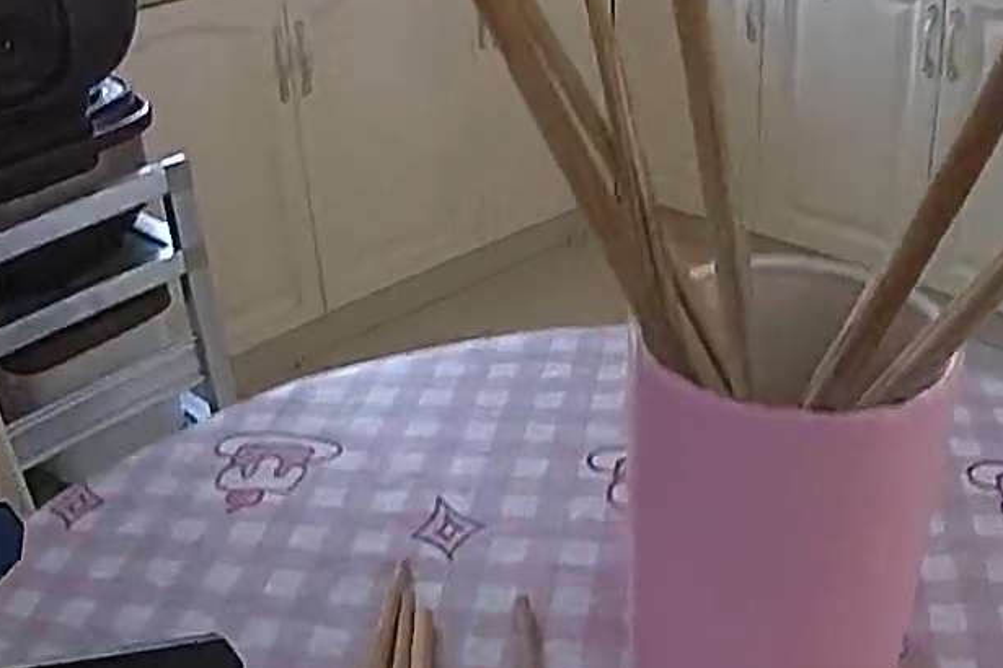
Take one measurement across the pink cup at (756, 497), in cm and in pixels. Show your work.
Actual size ≈ 7.3 cm
Endpoints: (628, 480), (931, 522)
Apparent size = √((931 - 628)² + (522 - 480)²) = 306 px
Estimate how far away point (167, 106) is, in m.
1.417
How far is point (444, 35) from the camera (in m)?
1.780
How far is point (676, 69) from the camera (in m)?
2.068
